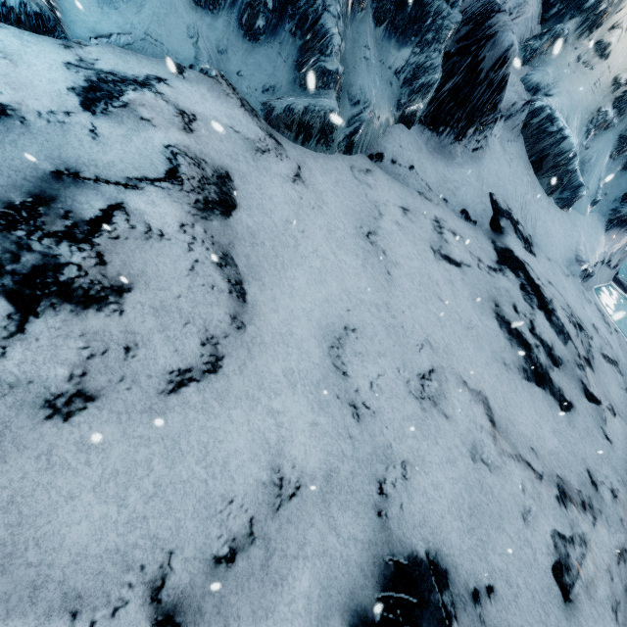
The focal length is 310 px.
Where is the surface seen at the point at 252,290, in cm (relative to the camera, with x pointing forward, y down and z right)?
(393, -29, -77)

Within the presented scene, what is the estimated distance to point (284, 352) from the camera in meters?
3.81

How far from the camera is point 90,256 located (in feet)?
9.45

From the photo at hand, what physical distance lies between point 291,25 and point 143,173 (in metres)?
4.64

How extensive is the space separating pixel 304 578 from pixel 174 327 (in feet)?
8.63

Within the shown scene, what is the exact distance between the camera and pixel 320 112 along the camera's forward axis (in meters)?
6.02

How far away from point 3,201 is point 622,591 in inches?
380

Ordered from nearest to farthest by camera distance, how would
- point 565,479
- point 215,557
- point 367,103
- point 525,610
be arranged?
point 215,557 → point 525,610 → point 565,479 → point 367,103

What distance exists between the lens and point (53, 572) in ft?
6.49

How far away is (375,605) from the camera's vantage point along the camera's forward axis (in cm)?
299

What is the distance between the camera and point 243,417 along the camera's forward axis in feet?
10.4

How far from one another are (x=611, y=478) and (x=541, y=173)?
10.9 meters

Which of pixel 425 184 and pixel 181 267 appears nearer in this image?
pixel 181 267

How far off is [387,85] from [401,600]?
9.41 metres

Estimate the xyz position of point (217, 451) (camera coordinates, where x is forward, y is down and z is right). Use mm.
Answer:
(2893, 1270, -881)

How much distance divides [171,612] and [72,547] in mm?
854

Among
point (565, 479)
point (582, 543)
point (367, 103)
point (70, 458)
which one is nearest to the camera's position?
point (70, 458)

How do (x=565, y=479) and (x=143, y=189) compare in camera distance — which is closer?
(x=143, y=189)

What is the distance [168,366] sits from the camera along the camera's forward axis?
2906mm

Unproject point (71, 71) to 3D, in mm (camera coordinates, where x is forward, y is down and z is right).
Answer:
(3918, -3030, -3030)

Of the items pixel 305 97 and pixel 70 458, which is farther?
pixel 305 97

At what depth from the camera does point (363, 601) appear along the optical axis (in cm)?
298

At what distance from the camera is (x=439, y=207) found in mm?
8617
